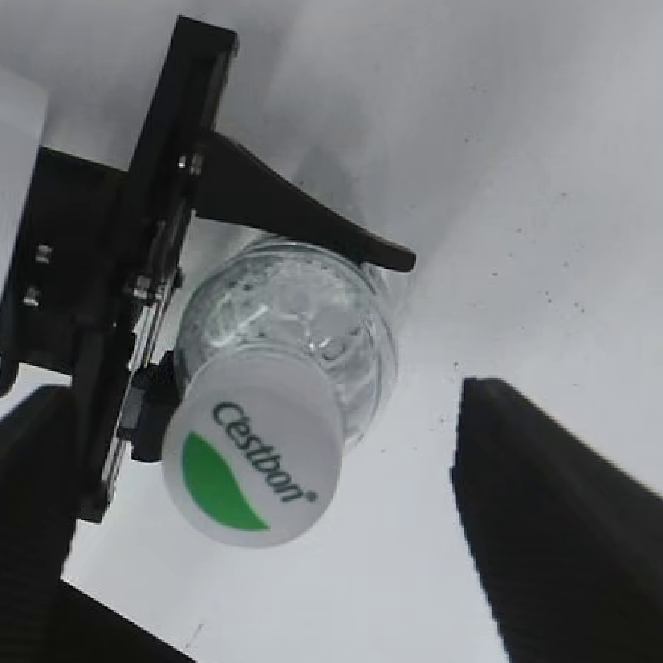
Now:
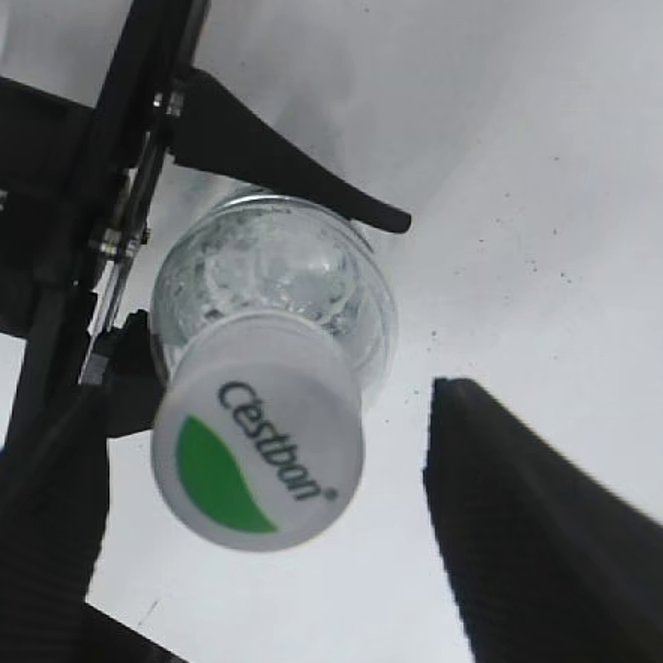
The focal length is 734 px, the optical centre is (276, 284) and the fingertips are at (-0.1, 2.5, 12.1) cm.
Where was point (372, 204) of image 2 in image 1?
[380, 246]
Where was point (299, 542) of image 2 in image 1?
[288, 539]
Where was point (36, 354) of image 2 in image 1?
[81, 388]
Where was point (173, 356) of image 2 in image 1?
[188, 384]
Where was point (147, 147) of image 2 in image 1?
[174, 202]
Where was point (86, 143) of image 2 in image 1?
[119, 203]
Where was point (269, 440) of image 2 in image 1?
[257, 450]
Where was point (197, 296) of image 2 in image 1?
[212, 330]
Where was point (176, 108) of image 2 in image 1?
[197, 168]
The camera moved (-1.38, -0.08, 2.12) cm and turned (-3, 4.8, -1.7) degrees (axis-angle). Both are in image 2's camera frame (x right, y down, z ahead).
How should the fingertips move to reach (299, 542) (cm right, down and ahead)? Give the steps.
Same point in image 1: (288, 539)
Lens distortion: small
Without the rotation = (288, 539) rotated by (3, -4.8, 1.7) degrees = (220, 497)
Shift in x = 220 - 299 = -79 px
Pixels from centre = 220 - 276 = -56 px
Depth = (focal length × move right - pixels from centre × move ahead) / shift = (734 × (-1.38) - (-56) × 2.12) / (-79) = (-1012.92 - (-118.72)) / (-79) = -894.2 / (-79) = 11.3 cm
Right of the camera = (x - centre x) × depth / focal length = (299 - 276) × 11.3 / 734 = 0.4 cm
Down from the camera = (y - centre y) × depth / focal length = (542 - 284) × 11.3 / 734 = 4.0 cm
Offset = (right, down, depth) - fingertips = (0.4, 4.0, 11.3) - (-0.1, 2.5, 12.1) = (0.5, 1.5, -0.8) cm
Between the fingers? yes
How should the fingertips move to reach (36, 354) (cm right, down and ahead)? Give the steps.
Same point in image 1: (81, 388)
Lens distortion: small
Without the rotation = (81, 388) rotated by (3, -4.8, 1.7) degrees = (12, 344)
Shift in x = 12 - 36 = -24 px
Pixels from centre = 12 - 276 = -264 px
Depth = (focal length × move right - pixels from centre × move ahead) / shift = (734 × (-1.38) - (-264) × 2.12) / (-24) = (-1012.92 - (-559.68)) / (-24) = -453.24 / (-24) = 18.9 cm
Right of the camera = (x - centre x) × depth / focal length = (36 - 276) × 18.9 / 734 = -6.2 cm
Down from the camera = (y - centre y) × depth / focal length = (354 - 284) × 18.9 / 734 = 1.8 cm
Offset = (right, down, depth) - fingertips = (-6.2, 1.8, 18.9) - (-0.1, 2.5, 12.1) = (-6.1, -0.7, 6.8) cm
Between the fingers? no
